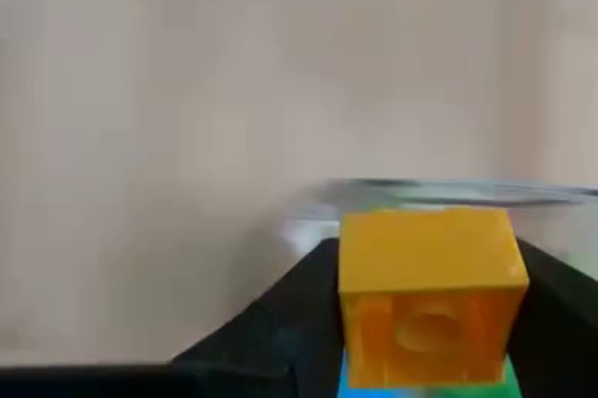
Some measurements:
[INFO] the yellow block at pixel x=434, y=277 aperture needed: 1.2 in
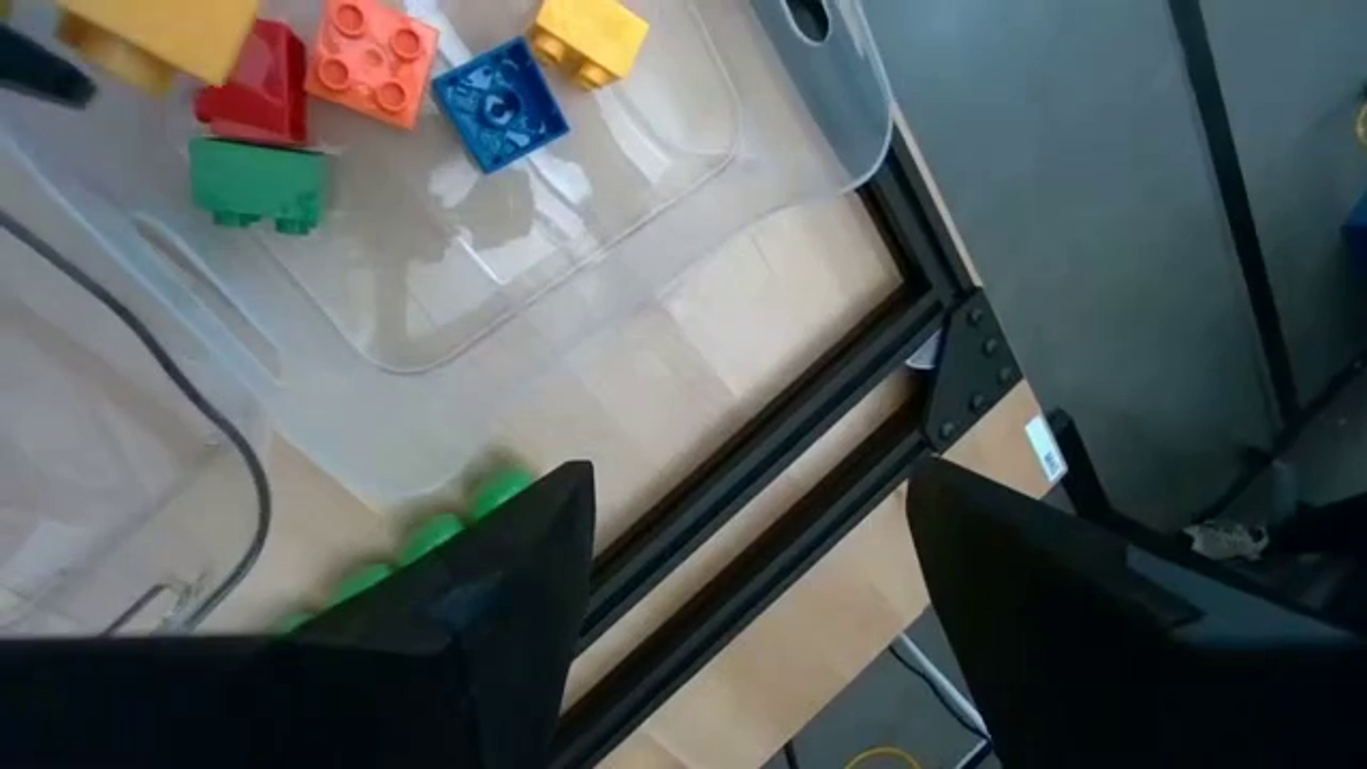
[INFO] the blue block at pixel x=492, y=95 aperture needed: 1.3 in
